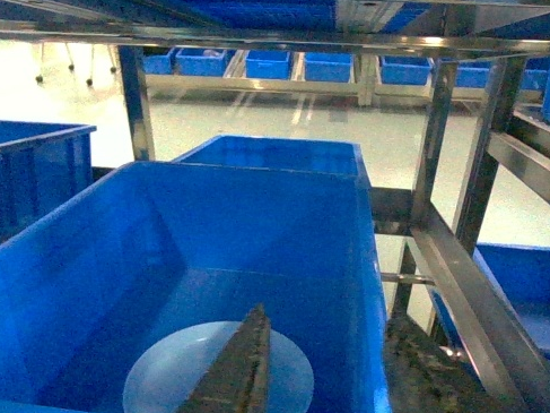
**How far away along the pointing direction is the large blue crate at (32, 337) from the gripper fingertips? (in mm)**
Approx. 232 mm.

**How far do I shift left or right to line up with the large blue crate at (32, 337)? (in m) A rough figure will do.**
Looks like 0.25 m left.

